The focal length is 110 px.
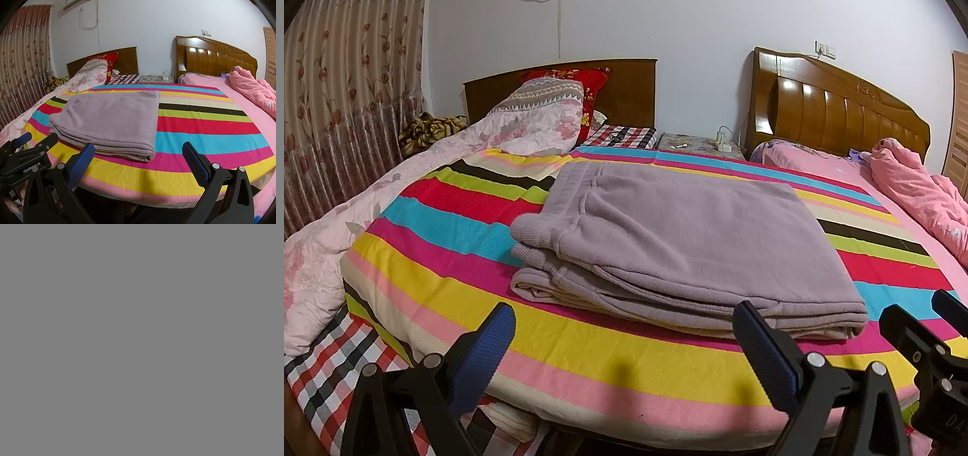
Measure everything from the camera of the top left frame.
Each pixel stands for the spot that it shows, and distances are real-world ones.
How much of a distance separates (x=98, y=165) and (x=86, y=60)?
188.0cm

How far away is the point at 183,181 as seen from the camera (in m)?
0.146

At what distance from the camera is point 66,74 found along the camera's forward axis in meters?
1.809

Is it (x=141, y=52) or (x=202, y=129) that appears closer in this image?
(x=202, y=129)

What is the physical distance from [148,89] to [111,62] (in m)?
1.181

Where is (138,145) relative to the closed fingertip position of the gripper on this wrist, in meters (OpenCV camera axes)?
(-0.001, 0.016, 0.050)

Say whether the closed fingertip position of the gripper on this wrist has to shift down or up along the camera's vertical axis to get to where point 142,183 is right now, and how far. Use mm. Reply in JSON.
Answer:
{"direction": "down", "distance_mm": 79}

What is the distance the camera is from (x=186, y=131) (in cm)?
25.5

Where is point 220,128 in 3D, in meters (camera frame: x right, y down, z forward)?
(0.240, 0.041, 0.243)

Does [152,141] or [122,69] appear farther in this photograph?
[122,69]

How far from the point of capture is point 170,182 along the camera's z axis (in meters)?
0.150

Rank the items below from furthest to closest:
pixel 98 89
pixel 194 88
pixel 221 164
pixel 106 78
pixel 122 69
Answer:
1. pixel 122 69
2. pixel 106 78
3. pixel 98 89
4. pixel 194 88
5. pixel 221 164

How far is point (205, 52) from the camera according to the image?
113.0 cm

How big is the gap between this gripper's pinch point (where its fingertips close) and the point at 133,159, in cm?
8.7

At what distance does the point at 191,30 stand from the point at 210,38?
0.323 meters

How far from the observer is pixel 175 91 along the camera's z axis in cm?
48.1

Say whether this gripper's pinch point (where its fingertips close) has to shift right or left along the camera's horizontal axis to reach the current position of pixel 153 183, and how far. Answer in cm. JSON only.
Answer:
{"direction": "right", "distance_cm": 2.3}

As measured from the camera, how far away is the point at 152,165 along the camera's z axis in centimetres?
18.4

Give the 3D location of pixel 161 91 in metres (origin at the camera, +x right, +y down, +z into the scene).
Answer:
(0.109, -0.111, 0.491)

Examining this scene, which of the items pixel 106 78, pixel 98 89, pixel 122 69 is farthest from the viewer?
pixel 122 69

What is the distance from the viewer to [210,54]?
1.119m

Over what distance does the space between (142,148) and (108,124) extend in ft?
0.309

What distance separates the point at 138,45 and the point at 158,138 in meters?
1.603

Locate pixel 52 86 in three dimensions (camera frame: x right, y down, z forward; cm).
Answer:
(-163.3, -53.0, 147.6)

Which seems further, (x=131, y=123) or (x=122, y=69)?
(x=122, y=69)

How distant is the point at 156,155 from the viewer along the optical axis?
0.203 m

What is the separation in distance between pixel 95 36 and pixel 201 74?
1.790 metres
